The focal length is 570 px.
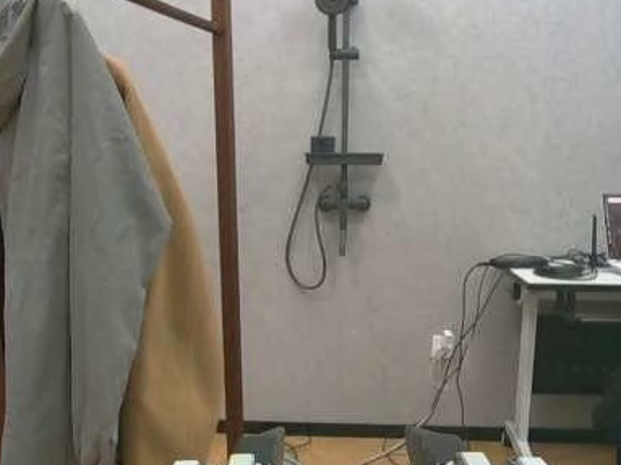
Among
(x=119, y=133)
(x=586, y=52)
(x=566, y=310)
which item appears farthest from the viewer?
(x=586, y=52)

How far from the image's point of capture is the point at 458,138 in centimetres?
195.3

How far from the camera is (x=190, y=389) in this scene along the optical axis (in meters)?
0.71

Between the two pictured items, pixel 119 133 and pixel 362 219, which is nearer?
pixel 119 133

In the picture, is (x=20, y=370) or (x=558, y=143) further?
(x=558, y=143)

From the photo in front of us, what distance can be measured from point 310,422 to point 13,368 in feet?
5.16

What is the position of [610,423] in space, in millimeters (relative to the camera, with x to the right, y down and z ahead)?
(752, 480, 1386)

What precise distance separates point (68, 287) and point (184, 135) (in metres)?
1.42

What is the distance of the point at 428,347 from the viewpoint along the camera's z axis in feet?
6.60

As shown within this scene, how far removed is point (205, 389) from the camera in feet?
2.39

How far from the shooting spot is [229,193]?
124.5 cm

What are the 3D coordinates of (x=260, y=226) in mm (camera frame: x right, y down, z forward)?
(-178, -17, 2004)

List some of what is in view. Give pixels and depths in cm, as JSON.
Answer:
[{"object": "rack", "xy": [226, 198], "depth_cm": 124.6}]

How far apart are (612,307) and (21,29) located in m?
1.57

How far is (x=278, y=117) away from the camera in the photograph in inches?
77.66

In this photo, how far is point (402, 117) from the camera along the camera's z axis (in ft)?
6.42

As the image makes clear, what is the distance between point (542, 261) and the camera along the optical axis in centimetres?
178.9

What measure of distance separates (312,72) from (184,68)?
0.43m
